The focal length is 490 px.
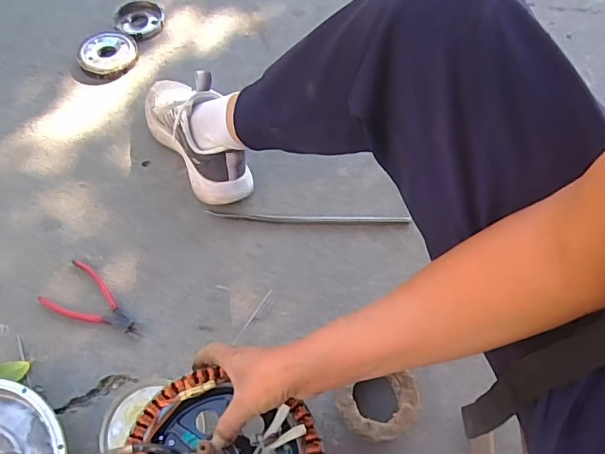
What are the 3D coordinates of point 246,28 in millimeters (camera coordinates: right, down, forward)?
(-106, -371, 935)

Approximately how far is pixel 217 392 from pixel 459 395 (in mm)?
319

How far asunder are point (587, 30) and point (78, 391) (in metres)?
1.074

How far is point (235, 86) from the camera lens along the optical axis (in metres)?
0.898

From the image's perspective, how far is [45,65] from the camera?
0.854m

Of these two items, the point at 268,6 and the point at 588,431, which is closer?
the point at 588,431

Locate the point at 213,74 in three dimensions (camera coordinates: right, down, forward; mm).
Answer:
(-160, -274, 891)

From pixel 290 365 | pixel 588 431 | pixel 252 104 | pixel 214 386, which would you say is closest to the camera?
pixel 588 431

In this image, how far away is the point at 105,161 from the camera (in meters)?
0.781

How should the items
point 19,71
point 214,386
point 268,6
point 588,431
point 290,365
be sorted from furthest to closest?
1. point 268,6
2. point 19,71
3. point 214,386
4. point 290,365
5. point 588,431

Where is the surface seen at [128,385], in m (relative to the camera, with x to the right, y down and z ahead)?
(-0.223, 0.203, 0.620)

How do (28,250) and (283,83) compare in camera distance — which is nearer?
(283,83)

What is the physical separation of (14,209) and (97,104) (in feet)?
0.753

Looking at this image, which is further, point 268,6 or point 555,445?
point 268,6

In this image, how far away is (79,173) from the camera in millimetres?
762

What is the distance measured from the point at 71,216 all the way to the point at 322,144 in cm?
41.1

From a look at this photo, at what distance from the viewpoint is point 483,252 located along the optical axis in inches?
14.61

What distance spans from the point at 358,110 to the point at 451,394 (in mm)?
406

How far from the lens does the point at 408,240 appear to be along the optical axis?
73.8 cm

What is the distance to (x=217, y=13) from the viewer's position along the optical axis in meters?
0.954

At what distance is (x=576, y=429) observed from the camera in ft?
1.137

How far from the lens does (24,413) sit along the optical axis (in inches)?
22.28

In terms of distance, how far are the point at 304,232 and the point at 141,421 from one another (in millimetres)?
350
